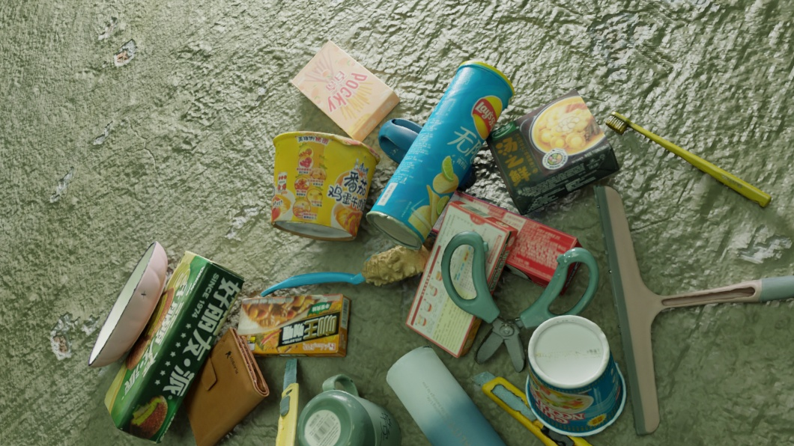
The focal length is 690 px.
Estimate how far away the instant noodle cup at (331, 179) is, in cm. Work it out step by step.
Edges: (274, 159), (380, 159)
Real span parallel to the image plane ≈ 13.3 cm
Span in pixels = 380 - 274 = 106 px
Depth = focal length * real span / span in pixels = 690 * 13.3 / 106 = 86.6 cm
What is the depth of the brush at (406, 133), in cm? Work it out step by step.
Edges: (382, 125), (469, 188)
Real span parallel to the image plane ≈ 13.2 cm
Span in pixels = sqrt((469 - 382)^2 + (188 - 125)^2) = 107 px
Depth = focal length * real span / span in pixels = 690 * 13.2 / 107 = 85.1 cm
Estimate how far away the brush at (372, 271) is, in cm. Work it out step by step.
Edges: (260, 295), (427, 248)
Real span parallel to the image plane ≈ 21.4 cm
Span in pixels = sqrt((427 - 260)^2 + (295 - 248)^2) = 173 px
Depth = focal length * real span / span in pixels = 690 * 21.4 / 173 = 85.4 cm
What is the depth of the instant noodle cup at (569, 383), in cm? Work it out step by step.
Edges: (575, 315), (575, 436)
Real span parallel to the image plane ≈ 11.6 cm
Span in pixels = 436 - 315 = 121 px
Depth = focal length * real span / span in pixels = 690 * 11.6 / 121 = 66.1 cm
